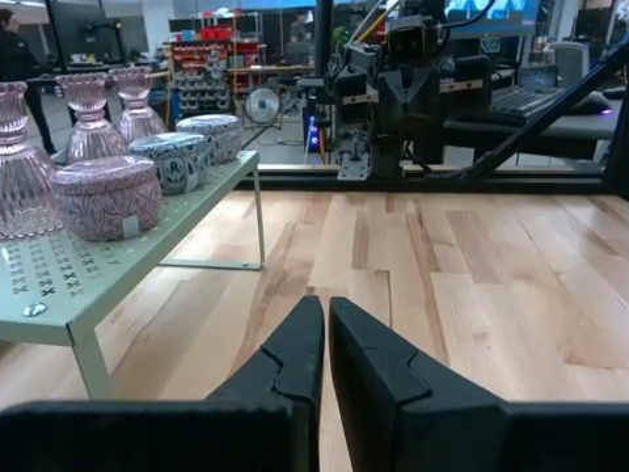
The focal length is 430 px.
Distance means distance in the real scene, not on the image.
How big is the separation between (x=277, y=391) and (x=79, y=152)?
1.173 feet

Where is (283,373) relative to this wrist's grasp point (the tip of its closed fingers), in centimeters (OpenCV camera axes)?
(-0.8, 0.1, -4.5)

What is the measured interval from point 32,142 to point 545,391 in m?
0.42

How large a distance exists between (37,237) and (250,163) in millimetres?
229

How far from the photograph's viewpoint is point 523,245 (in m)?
0.56

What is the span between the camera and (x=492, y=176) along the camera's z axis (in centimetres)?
76.6

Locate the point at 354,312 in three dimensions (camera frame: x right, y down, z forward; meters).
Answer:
(0.009, 0.017, 0.094)

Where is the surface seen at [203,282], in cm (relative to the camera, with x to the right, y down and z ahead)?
(-13.2, 5.5, 49.7)

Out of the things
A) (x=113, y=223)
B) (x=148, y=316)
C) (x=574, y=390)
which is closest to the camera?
(x=113, y=223)

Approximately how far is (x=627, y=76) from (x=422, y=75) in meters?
0.35

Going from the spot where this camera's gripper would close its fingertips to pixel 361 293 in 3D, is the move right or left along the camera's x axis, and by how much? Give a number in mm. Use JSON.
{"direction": "right", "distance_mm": 47}

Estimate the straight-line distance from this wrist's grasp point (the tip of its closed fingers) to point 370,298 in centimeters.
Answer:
35.0

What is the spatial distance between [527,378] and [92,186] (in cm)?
34.7

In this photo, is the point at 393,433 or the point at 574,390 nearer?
the point at 393,433

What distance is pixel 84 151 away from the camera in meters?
0.35

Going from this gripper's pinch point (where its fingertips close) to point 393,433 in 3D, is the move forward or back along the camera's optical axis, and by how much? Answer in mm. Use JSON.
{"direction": "back", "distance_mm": 48}

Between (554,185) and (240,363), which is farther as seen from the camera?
(554,185)

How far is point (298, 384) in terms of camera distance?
2.43 inches

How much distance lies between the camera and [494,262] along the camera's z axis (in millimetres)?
523

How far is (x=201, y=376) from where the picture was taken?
34.7 cm

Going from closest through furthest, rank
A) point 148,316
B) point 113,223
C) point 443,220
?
point 113,223 < point 148,316 < point 443,220

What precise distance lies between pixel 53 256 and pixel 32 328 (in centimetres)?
7.3

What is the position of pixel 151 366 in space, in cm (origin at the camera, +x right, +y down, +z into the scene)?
(-14.2, 11.4, 35.9)

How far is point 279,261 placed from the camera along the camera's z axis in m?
0.54

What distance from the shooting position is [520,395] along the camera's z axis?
1.080ft

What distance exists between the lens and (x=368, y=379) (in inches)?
2.87

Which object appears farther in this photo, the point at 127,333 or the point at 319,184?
the point at 319,184
